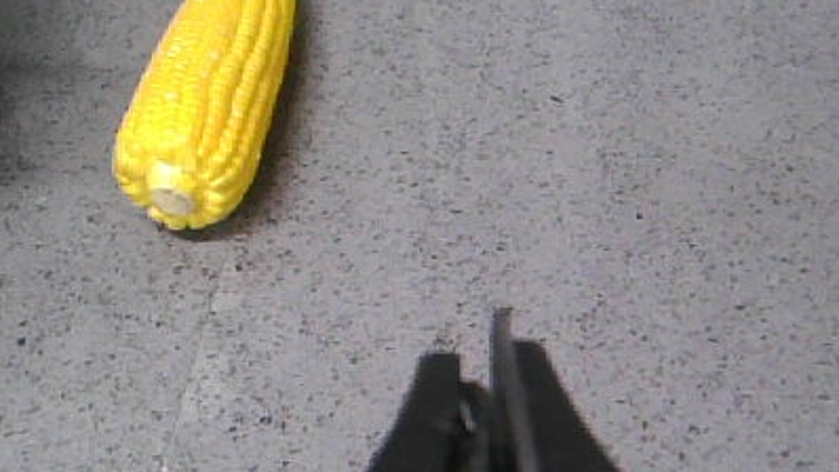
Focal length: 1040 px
### Is the corn less than 0.1 meters from the gripper's fingertips? (yes/no)
no

